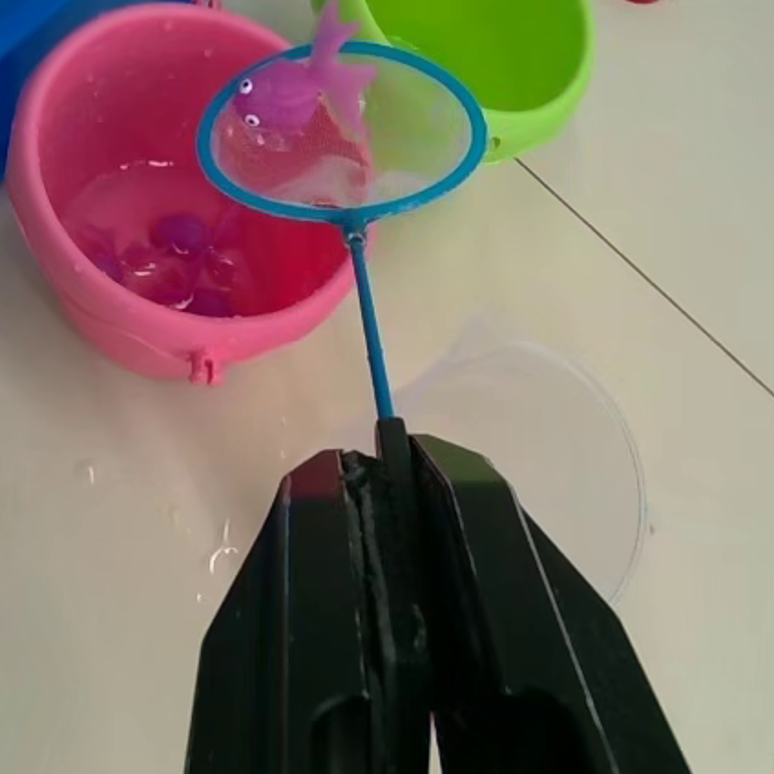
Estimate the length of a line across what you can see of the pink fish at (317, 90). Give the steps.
Actual size ≈ 2.8 cm
Edge pixels: (289, 59), (357, 133)
Size in the image = √((357 − 289)² + (133 − 59)²) = 100 px
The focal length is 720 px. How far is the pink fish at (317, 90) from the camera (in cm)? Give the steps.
Distance from the camera = focal length × actual size / size in the image = 720 × 2.8 / 100 = 20.2 cm
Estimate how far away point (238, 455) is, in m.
0.280
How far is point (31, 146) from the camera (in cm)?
20.7
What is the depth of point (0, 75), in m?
0.227
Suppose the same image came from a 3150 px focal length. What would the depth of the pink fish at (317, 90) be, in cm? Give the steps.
Distance from the camera = focal length × actual size / size in the image = 3150 × 2.8 / 100 = 88.2 cm
